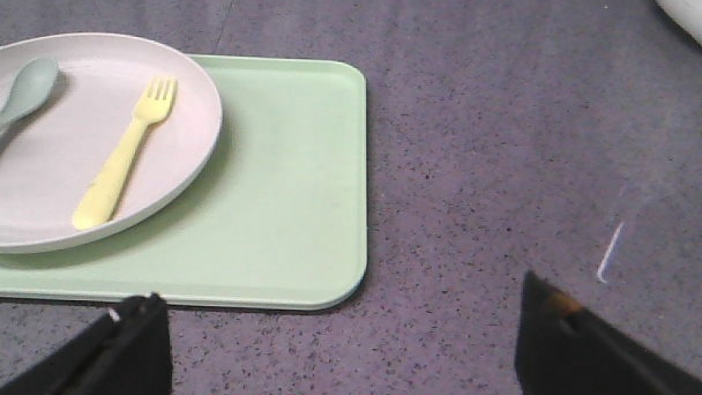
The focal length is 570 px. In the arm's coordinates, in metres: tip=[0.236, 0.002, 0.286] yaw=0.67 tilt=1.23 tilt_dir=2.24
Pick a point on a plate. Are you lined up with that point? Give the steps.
Plate: pixel (46, 161)
Spot straight below the gripper: below the picture
Offset right in the picture ~ -0.211 m
Offset up in the picture ~ 0.258 m
Picture right, in the arm's axes = (cos(yaw), sin(yaw)) = (cos(0.67), sin(0.67)) = (0.784, 0.621)
Picture up, in the arm's axes = (-sin(yaw), cos(yaw)) = (-0.621, 0.784)
Move = offset right * picture right + offset up * picture up = -0.211 * (0.784, 0.621) + 0.258 * (-0.621, 0.784) = (-0.326, 0.071) m
Goal = tip + move = (0.236, 0.002) + (-0.326, 0.071) = (-0.090, 0.073) m
Distance to move = sqrt((-0.326)**2 + 0.071**2) = 0.334 m
Lined up (within 0.02 m)? 0.334 >= 0.02, so no
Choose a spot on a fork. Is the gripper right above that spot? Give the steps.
Fork: pixel (95, 209)
Spot straight below the gripper: below the picture
Offset right in the picture ~ -0.162 m
Offset up in the picture ~ 0.209 m
Picture right, in the arm's axes = (cos(yaw), sin(yaw)) = (cos(0.67), sin(0.67)) = (0.784, 0.621)
Picture up, in the arm's axes = (-sin(yaw), cos(yaw)) = (-0.621, 0.784)
Move = offset right * picture right + offset up * picture up = -0.162 * (0.784, 0.621) + 0.209 * (-0.621, 0.784) = (-0.257, 0.063) m
Goal = tip + move = (0.236, 0.002) + (-0.257, 0.063) = (-0.021, 0.065) m
Distance to move = sqrt((-0.257)**2 + 0.063**2) = 0.265 m
Lined up (within 0.02 m)? 0.265 >= 0.02, so no
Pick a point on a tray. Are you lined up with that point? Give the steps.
Tray: pixel (264, 232)
Spot straight below the gripper: below the picture
Offset right in the picture ~ -0.048 m
Offset up in the picture ~ 0.189 m
Picture right, in the arm's axes = (cos(yaw), sin(yaw)) = (cos(0.67), sin(0.67)) = (0.784, 0.621)
Picture up, in the arm's axes = (-sin(yaw), cos(yaw)) = (-0.621, 0.784)
Move = offset right * picture right + offset up * picture up = -0.048 * (0.784, 0.621) + 0.189 * (-0.621, 0.784) = (-0.155, 0.118) m
Goal = tip + move = (0.236, 0.002) + (-0.155, 0.118) = (0.081, 0.120) m
Distance to move = sqrt((-0.155)**2 + 0.118**2) = 0.195 m
Lined up (within 0.02 m)? 0.195 >= 0.02, so no
